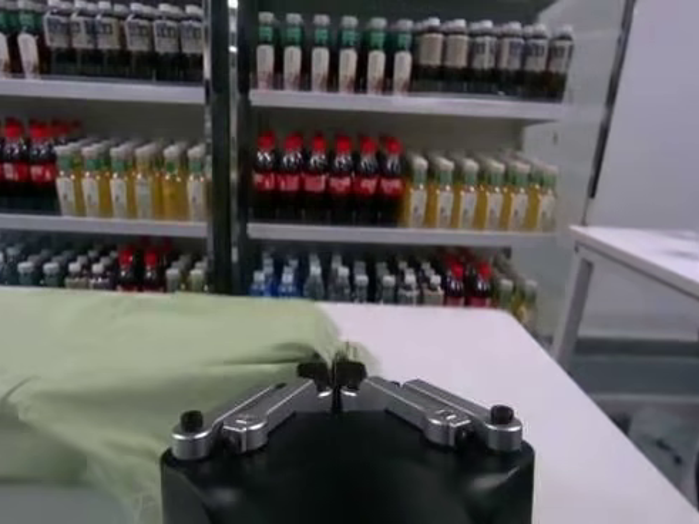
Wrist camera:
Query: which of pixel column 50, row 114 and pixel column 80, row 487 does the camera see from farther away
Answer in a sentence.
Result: Of pixel column 50, row 114 and pixel column 80, row 487, the one with the larger depth is pixel column 50, row 114.
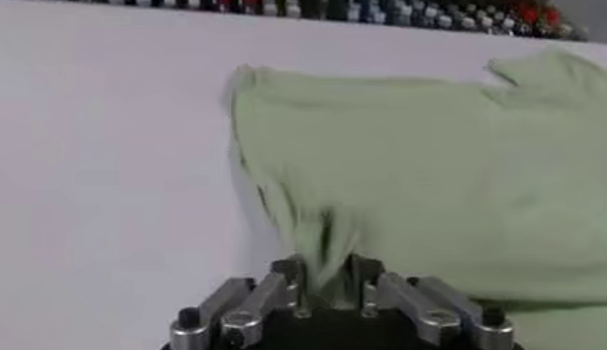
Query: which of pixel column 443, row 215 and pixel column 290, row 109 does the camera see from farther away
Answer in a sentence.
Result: Of pixel column 443, row 215 and pixel column 290, row 109, the one with the larger depth is pixel column 290, row 109.
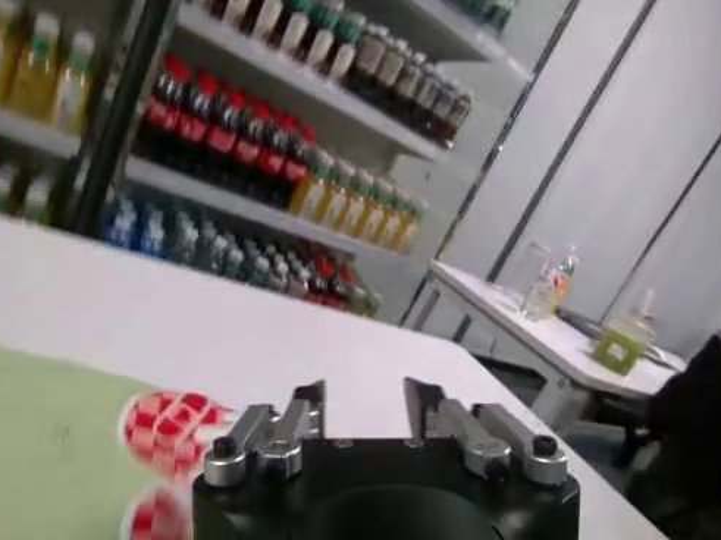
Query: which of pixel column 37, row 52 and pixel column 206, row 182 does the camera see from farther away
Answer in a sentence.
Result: Of pixel column 37, row 52 and pixel column 206, row 182, the one with the larger depth is pixel column 206, row 182.
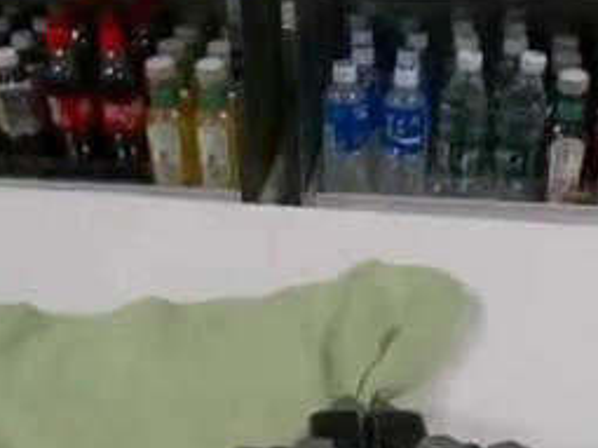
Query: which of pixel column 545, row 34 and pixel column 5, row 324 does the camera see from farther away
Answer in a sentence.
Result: Of pixel column 545, row 34 and pixel column 5, row 324, the one with the larger depth is pixel column 545, row 34.
